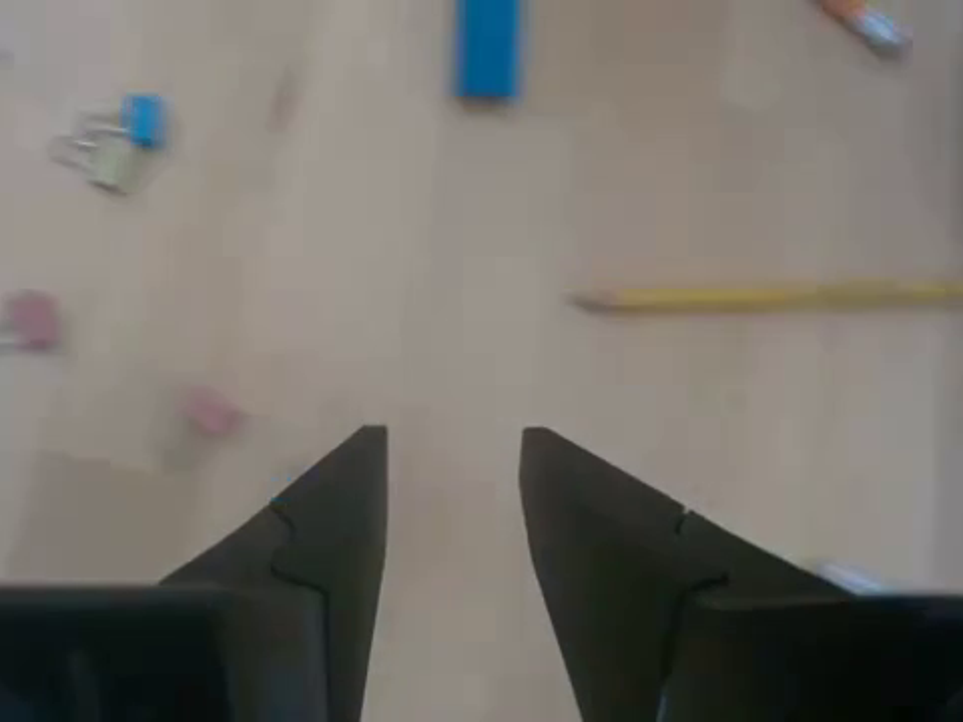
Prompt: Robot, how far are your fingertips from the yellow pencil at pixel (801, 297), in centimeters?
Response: 16.3 centimeters

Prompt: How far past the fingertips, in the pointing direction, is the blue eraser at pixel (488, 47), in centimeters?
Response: 13.6 centimeters

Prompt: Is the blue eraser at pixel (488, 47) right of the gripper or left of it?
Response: Right

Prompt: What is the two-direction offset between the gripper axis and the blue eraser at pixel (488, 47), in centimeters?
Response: 1.9 centimeters to the right, 7.7 centimeters up

